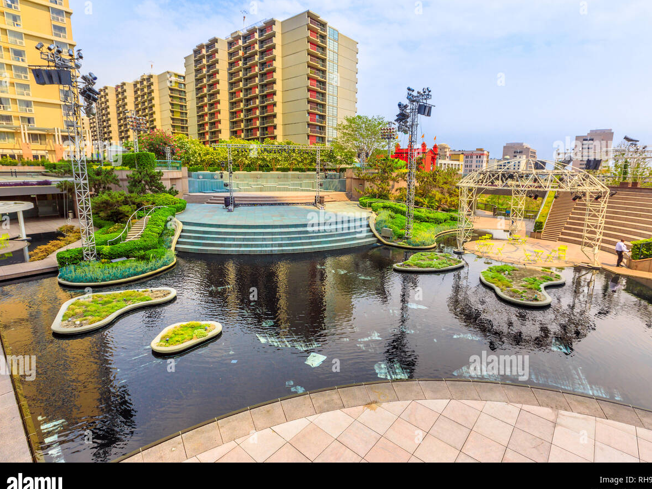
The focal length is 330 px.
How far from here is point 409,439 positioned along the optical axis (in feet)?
20.9

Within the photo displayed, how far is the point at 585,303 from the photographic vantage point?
1366 cm

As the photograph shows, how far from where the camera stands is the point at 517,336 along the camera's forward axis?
10825mm

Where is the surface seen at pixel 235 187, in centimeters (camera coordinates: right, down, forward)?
(-1150, -725, 4226)

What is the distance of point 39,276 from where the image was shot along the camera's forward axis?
16.5 metres

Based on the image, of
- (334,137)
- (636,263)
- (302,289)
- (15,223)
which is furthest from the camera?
(334,137)

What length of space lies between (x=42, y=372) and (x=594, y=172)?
50.4 metres

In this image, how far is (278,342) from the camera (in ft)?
34.0

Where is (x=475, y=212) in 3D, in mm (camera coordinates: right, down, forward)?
(19982, -4256, 42874)

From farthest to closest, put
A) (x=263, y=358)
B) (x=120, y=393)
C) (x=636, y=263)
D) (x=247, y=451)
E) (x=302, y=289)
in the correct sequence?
1. (x=636, y=263)
2. (x=302, y=289)
3. (x=263, y=358)
4. (x=120, y=393)
5. (x=247, y=451)

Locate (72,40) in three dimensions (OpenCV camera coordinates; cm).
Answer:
(-4034, -3243, 5378)

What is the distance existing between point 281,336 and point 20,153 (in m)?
59.9

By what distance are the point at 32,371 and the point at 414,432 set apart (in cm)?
987

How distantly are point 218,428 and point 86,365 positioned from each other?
5045mm

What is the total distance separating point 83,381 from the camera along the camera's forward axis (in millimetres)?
8491

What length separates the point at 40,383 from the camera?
841cm

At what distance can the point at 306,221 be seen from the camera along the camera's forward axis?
956 inches

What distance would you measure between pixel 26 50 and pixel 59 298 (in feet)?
188

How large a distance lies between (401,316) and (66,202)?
34257 millimetres

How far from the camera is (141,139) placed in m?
44.6

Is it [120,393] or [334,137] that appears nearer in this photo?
[120,393]

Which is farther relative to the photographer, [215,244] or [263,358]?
[215,244]

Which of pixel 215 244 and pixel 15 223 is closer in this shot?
pixel 215 244
